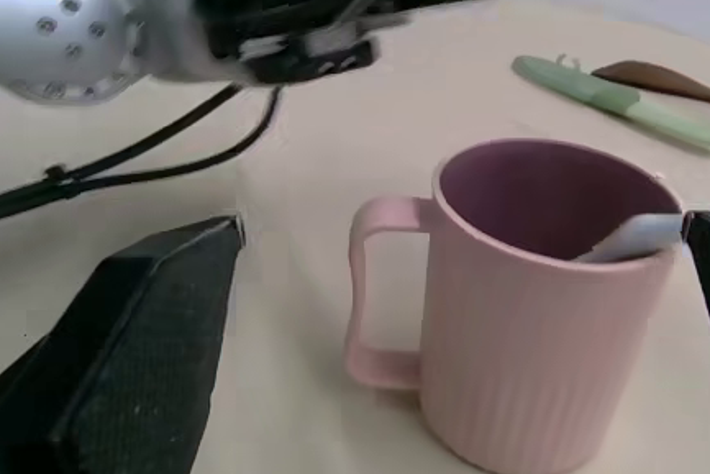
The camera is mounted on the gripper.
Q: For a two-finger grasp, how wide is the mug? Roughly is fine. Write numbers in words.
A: Ten centimetres
